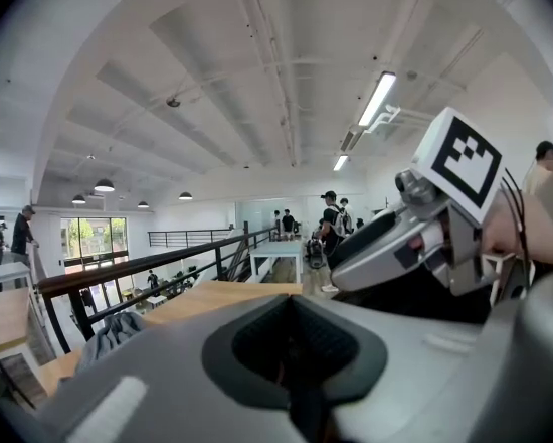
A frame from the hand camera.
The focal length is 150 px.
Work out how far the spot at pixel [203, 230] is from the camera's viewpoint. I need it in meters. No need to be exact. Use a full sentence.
From the viewpoint of this photo, the spot at pixel [203, 230] is 6.56 m away.

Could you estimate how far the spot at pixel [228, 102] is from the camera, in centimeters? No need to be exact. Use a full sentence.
From the lens, the spot at pixel [228, 102] is about 261 cm away.

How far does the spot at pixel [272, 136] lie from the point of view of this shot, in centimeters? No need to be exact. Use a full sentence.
The estimated depth of the spot at pixel [272, 136] from the camera is 410 cm.

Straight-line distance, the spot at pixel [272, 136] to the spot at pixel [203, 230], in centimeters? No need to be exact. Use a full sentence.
The distance from the spot at pixel [272, 136] to the spot at pixel [203, 230] is 493 cm.

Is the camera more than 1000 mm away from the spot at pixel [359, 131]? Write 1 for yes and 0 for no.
1

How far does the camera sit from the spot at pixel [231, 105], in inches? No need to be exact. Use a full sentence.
From where the picture was taken, the spot at pixel [231, 105] is about 107 in away.

